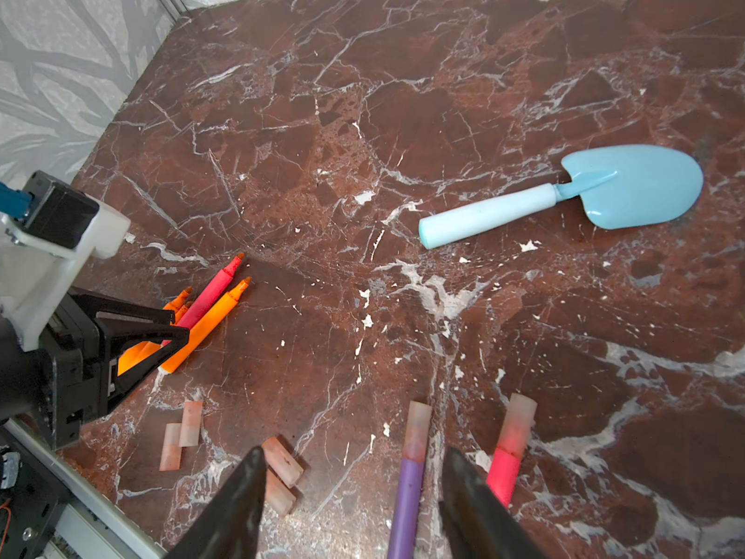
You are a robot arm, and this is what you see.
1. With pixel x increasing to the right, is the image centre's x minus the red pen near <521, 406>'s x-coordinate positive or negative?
negative
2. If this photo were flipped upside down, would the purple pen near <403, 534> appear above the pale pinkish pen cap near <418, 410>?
yes
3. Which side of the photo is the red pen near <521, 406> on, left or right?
right
